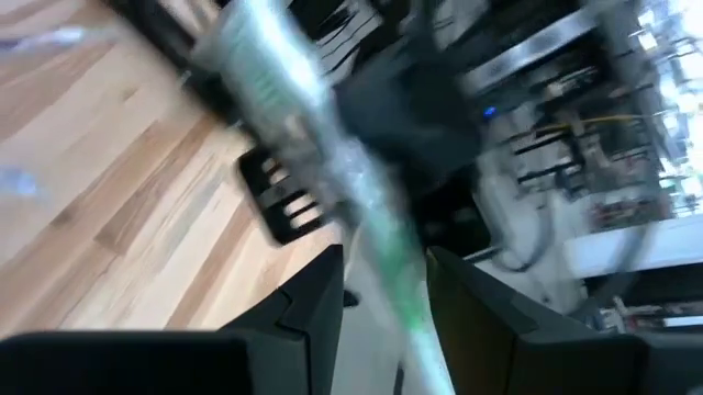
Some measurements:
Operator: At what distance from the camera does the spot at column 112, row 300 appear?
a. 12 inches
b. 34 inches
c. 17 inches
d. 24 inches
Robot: c
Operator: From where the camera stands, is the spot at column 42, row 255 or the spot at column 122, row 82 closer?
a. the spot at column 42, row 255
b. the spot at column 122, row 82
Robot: a
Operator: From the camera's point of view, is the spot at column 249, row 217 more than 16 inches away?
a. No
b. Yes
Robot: b
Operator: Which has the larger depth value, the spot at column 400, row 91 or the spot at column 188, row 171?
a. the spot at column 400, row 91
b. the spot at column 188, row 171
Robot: b
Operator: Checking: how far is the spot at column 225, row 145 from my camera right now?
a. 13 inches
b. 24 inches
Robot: b
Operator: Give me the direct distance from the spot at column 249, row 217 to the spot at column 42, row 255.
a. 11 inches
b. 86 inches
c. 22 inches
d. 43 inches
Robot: a
